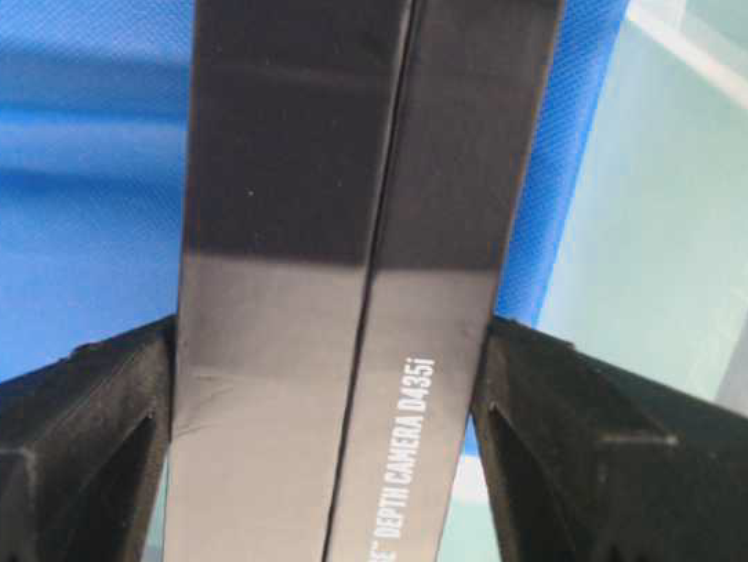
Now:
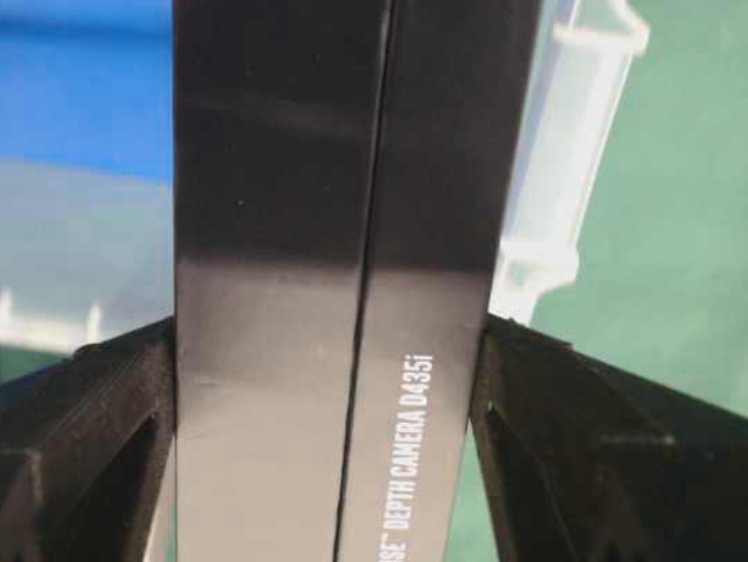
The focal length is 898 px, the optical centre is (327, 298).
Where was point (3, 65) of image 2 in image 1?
out of view
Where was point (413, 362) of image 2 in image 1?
moved
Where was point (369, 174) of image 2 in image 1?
moved
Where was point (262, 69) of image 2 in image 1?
moved
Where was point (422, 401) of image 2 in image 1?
moved
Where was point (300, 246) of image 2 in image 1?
moved
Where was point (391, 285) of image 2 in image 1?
moved
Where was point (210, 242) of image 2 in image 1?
moved
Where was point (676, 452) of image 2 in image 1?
on the gripper
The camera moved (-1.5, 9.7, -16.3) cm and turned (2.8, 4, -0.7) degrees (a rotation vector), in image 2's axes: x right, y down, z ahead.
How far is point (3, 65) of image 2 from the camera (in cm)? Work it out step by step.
Match in image 1: out of view, so can't triangulate
Depth ~ 39.8 cm
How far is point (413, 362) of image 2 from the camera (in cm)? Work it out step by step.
Match in image 1: it moved, so can't triangulate
Depth ~ 14.2 cm
